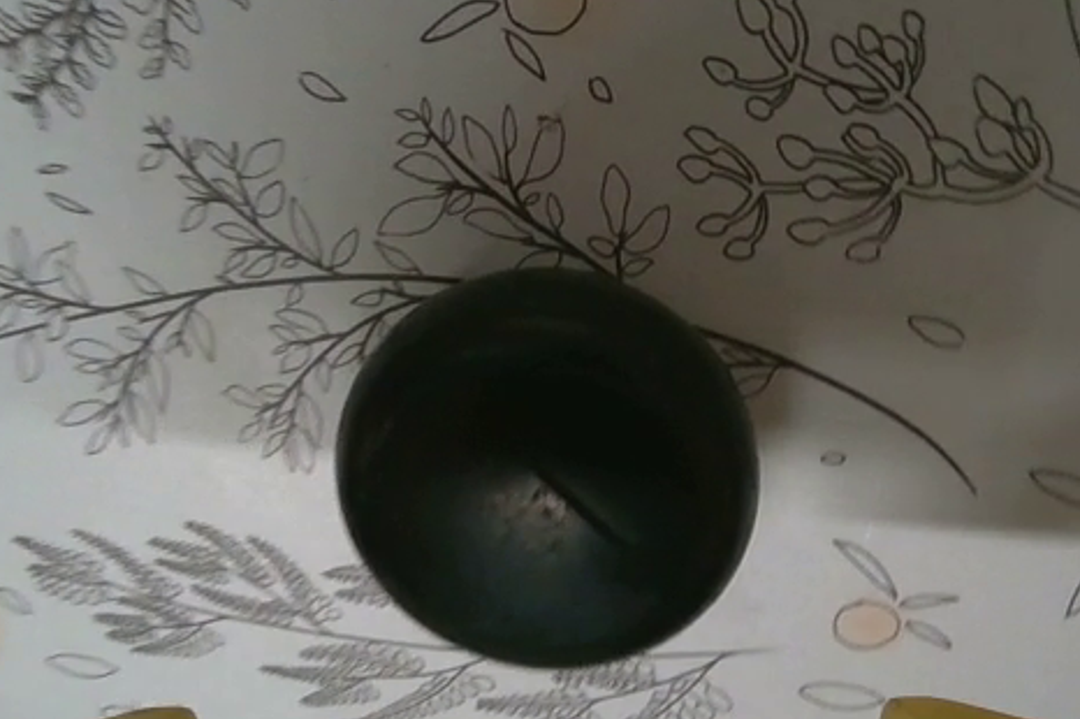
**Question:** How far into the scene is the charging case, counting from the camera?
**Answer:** That's 3.9 inches.

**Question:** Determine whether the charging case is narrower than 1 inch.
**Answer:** no

